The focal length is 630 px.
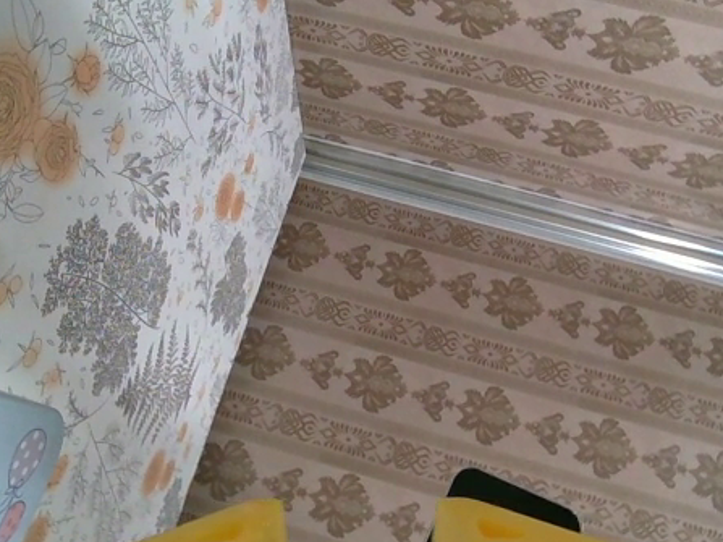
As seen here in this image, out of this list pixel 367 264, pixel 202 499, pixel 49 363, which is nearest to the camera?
pixel 49 363

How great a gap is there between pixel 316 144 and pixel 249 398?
326 millimetres

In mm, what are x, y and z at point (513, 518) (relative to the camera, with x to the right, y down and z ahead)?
(20, 32, 81)

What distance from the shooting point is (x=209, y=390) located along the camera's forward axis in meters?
0.62

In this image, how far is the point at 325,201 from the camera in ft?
2.68

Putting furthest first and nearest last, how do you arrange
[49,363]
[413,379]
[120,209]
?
[413,379], [120,209], [49,363]

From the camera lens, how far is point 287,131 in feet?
2.17

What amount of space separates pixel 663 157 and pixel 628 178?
0.05 meters

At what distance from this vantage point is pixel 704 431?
71.9 cm

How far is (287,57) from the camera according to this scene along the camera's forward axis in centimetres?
59.2

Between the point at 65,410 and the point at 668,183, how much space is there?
63.4 cm

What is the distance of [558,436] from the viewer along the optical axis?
715mm

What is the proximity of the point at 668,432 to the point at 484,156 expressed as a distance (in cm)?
38.3

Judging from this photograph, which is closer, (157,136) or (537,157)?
(157,136)

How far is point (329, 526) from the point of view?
26.63 inches

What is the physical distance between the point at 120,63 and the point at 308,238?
1.620ft

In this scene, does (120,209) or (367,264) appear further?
(367,264)

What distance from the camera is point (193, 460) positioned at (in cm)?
62.8

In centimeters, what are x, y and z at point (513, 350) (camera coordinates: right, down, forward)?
(18.1, 9.5, 75.0)

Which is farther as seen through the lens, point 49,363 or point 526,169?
point 526,169

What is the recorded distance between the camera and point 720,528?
682mm

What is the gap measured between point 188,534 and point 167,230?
36.8cm

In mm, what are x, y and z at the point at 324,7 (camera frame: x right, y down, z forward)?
(-35, -244, 592)
